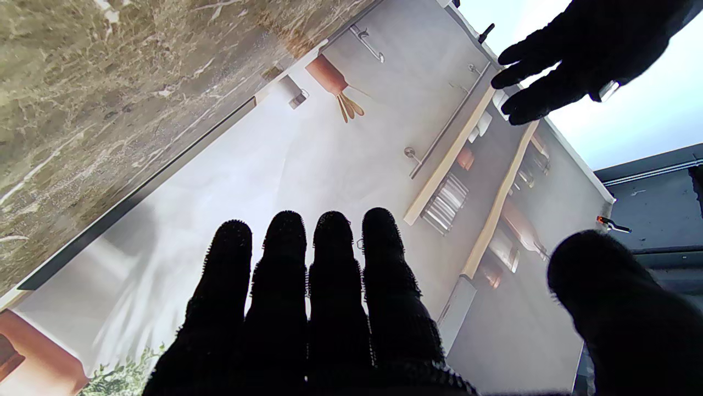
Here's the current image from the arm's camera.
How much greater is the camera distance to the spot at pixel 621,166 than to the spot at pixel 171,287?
1996 millimeters, approximately.
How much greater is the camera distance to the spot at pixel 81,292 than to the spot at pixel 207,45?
183 millimeters, approximately.
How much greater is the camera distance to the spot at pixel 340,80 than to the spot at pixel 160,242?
239 millimeters, approximately.
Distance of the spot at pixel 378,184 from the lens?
It's 737 millimeters away.
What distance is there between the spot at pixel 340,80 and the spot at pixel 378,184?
Roughly 283 millimeters.
